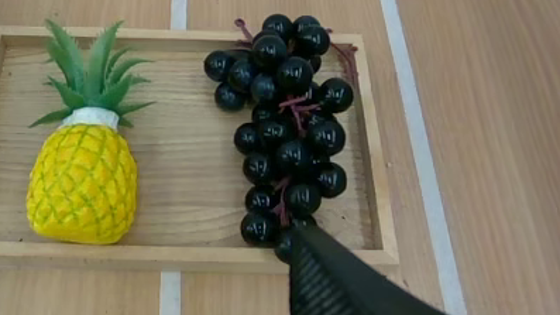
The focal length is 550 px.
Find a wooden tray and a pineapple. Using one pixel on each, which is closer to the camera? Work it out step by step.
Wooden tray: pixel (193, 185), depth ≈ 34.1 cm
Pineapple: pixel (81, 194), depth ≈ 27.8 cm
Depths: 27.8 < 34.1
Closer to the camera: pineapple
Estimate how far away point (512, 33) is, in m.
0.41
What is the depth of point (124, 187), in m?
0.29
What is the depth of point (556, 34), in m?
0.41
